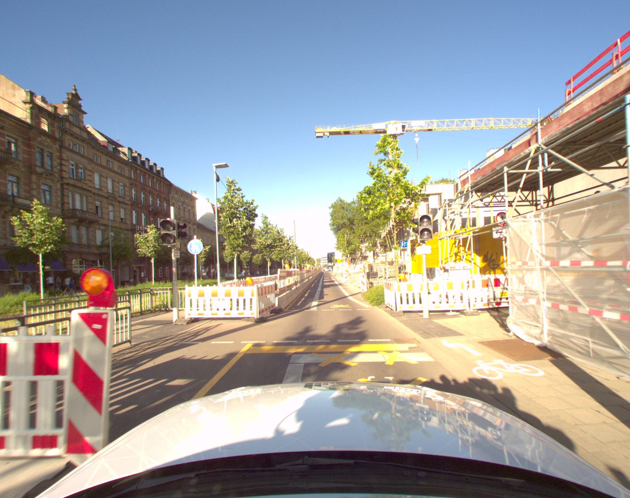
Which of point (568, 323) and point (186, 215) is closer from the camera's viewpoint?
point (568, 323)

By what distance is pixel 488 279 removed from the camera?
8.83 m

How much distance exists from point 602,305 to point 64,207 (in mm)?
45865

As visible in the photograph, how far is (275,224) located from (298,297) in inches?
425

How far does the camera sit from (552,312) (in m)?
4.79

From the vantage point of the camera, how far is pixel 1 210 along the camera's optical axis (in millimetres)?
28883

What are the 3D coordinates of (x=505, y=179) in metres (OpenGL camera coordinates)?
(3.98, 1.42, -6.25)

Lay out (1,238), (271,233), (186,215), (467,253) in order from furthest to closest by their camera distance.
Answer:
(186,215), (1,238), (271,233), (467,253)

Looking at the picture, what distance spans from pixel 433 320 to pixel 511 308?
2.53 m

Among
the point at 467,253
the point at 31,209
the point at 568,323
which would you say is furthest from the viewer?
the point at 31,209

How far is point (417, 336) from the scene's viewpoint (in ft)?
21.6

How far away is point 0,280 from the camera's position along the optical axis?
93.7 ft

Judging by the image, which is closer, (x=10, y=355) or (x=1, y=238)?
(x=10, y=355)

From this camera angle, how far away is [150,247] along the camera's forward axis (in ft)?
86.2

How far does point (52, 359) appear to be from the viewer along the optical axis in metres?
2.46

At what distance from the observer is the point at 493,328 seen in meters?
6.70

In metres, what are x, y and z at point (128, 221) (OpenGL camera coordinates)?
(-28.27, 4.08, -47.27)

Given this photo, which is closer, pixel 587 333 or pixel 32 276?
pixel 587 333

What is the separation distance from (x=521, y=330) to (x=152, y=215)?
58.4 meters

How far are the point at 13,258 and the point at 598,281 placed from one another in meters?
36.2

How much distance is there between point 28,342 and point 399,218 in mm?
13750

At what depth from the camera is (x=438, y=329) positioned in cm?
707

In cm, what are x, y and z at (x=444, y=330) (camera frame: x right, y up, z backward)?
(304, -189, -684)
